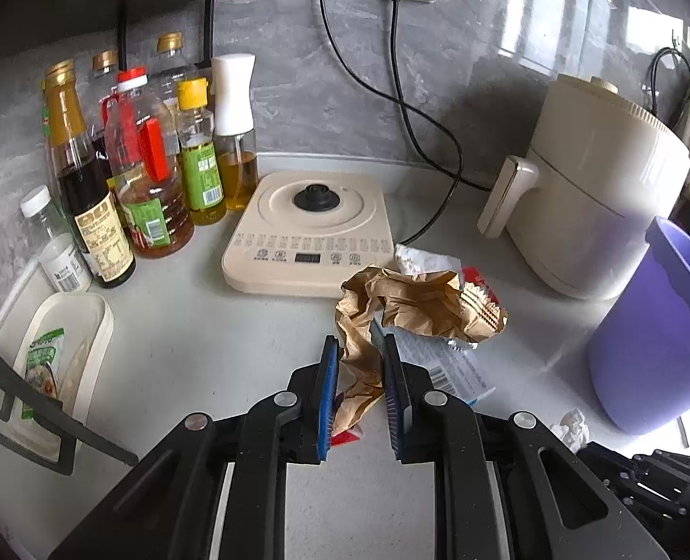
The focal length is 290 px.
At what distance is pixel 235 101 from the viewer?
28.1cm

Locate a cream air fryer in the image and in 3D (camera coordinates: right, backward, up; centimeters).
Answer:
(591,188), at (25.4, -21.2, 9.3)

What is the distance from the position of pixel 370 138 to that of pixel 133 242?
0.35 metres

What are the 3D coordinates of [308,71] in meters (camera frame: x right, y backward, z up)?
(-0.051, -0.314, 0.274)

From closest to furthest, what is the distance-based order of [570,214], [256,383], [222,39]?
[256,383], [570,214], [222,39]

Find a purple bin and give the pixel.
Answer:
[664, 337]

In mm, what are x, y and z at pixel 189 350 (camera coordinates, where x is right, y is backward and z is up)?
(-133, -222, -61)

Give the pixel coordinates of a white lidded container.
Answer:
[65,264]

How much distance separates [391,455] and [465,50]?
1.513ft

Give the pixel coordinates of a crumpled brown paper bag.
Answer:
(420, 308)

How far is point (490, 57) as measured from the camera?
0.28 m

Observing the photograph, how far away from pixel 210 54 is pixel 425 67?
287mm

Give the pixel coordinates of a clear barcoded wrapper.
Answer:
[434, 360]

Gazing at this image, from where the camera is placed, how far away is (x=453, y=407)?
0.236 ft

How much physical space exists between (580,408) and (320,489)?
9.64 inches

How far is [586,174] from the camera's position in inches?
8.39

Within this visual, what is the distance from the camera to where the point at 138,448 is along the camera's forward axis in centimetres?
15.3

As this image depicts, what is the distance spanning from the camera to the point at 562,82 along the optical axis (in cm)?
21.5

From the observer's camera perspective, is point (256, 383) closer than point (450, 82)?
Yes

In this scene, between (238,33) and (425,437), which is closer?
(425,437)

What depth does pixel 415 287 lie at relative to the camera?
0.12m

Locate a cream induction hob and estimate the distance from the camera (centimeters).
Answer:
(310, 231), 30.5 centimeters

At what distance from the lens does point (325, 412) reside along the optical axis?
0.255ft
